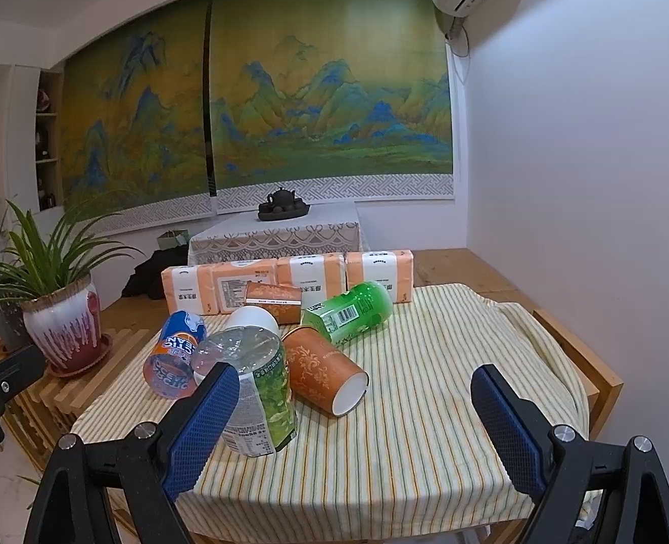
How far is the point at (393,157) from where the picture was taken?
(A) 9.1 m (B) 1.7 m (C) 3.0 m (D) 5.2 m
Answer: B
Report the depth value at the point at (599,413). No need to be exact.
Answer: 0.3 m
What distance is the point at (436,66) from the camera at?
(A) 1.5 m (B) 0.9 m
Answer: A
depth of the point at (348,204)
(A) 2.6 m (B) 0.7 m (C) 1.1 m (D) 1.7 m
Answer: D
